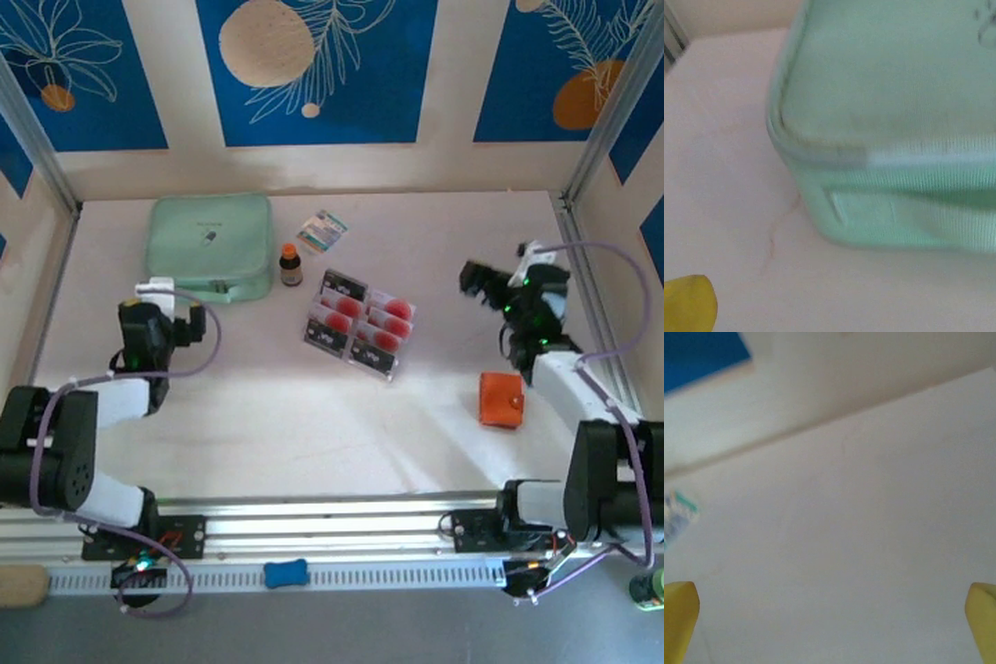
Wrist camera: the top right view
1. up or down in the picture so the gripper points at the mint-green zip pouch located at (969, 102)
up
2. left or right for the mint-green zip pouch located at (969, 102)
right
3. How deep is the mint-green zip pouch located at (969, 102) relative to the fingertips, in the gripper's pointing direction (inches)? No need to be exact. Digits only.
3
